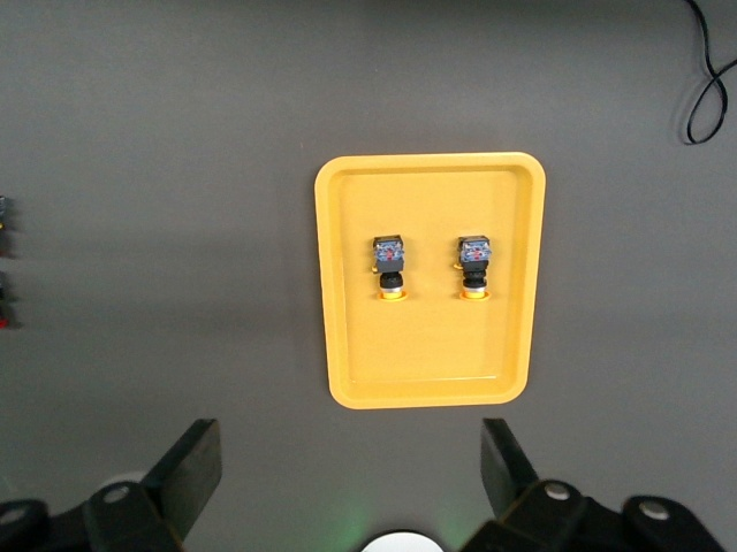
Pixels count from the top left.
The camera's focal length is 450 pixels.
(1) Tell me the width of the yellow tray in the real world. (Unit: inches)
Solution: 10.4 inches
